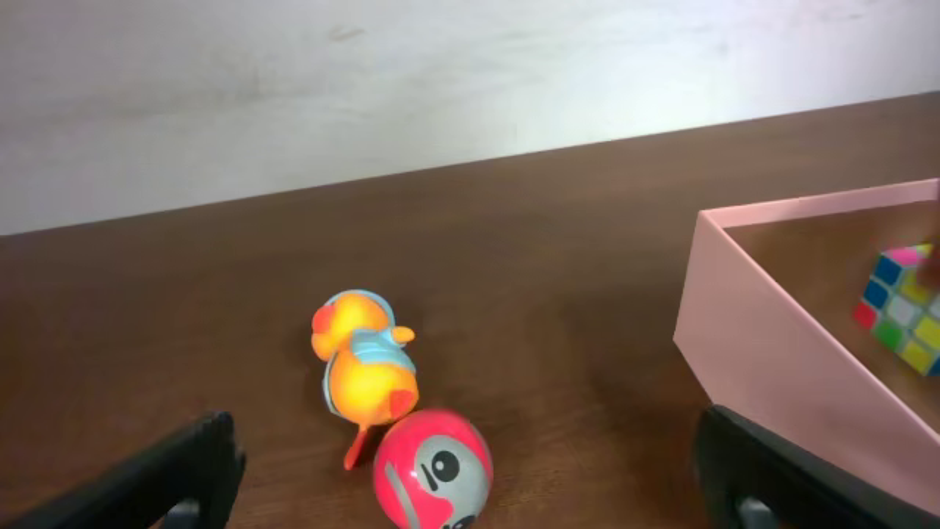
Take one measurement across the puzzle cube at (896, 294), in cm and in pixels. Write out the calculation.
Physical size ≈ 6.6 cm
Edge pixels: (896, 249), (896, 353)
Apparent size = 353 - 249 = 104 px
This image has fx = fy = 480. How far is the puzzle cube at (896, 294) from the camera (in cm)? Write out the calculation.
Distance = focal length · physical size / apparent size = 480 · 6.6 / 104 = 30.5 cm
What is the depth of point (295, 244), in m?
0.49
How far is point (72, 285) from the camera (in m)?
0.47
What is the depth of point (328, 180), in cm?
61.6
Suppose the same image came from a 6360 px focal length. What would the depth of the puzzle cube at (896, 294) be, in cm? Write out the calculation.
Distance = focal length · physical size / apparent size = 6360 · 6.6 / 104 = 403.6 cm
